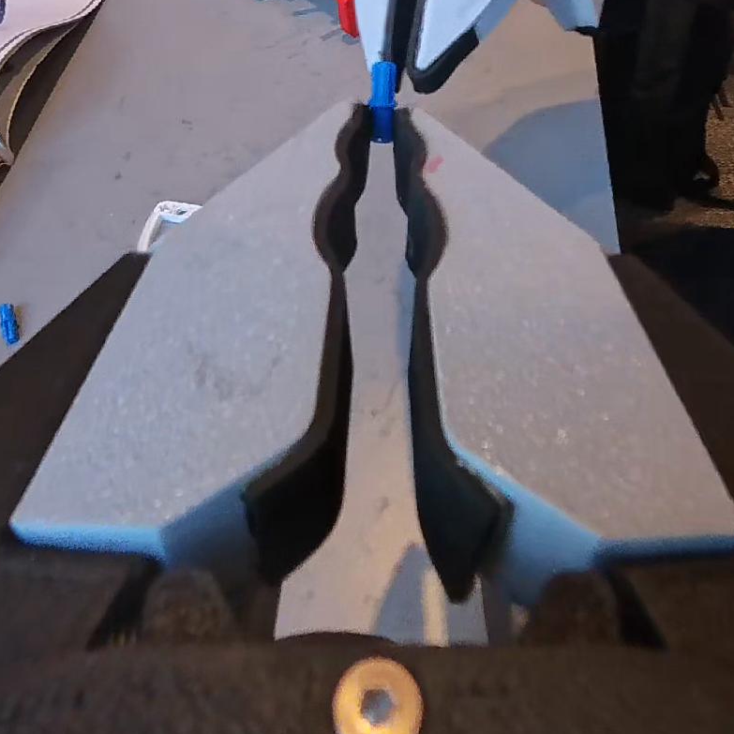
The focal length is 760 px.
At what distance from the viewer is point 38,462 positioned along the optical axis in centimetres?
7.5

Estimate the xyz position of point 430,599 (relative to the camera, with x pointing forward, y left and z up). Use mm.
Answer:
(218, -17, -57)

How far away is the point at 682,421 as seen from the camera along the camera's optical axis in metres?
0.077

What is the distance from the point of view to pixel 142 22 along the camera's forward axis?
0.399m

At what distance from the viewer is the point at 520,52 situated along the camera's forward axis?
1.115 ft

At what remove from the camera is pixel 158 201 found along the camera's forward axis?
1.033 feet

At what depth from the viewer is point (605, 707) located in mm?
57

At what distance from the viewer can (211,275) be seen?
0.302 feet

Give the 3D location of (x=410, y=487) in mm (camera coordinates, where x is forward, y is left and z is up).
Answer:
(234, -13, -32)

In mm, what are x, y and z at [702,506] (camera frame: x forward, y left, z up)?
(71, -30, -11)

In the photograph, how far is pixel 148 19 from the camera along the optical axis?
15.76 inches

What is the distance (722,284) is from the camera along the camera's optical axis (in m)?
0.360
